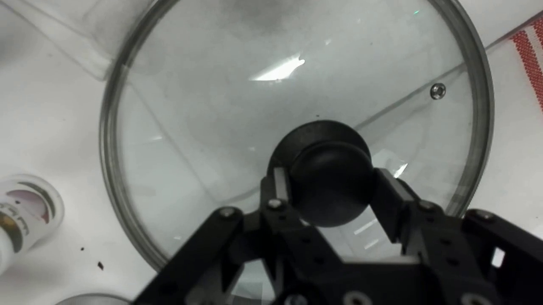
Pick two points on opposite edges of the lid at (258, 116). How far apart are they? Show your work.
Real span ≈ 25.4 cm
Edge pixels: (101, 144), (489, 75)
Span in the image = sqrt((489 - 101)^2 + (144 - 75)^2) = 394 px
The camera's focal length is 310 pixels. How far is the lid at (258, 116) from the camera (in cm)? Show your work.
Depth = focal length * real span / span in the image = 310 * 25.4 / 394 = 20.0 cm
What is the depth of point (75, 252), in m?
0.218
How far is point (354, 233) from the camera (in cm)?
23.0
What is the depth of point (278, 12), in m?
0.183
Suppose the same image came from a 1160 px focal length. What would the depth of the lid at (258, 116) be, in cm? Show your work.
Depth = focal length * real span / span in the image = 1160 * 25.4 / 394 = 74.8 cm
